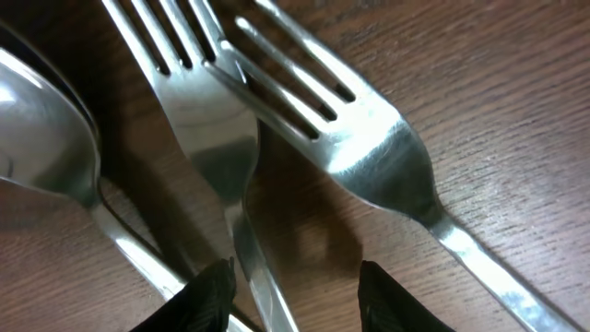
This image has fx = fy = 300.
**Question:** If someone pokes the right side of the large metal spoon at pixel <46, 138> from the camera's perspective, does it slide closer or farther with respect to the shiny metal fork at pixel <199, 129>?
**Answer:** farther

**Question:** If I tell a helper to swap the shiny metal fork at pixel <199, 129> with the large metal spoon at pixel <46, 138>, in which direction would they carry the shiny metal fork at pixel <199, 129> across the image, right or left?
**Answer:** left

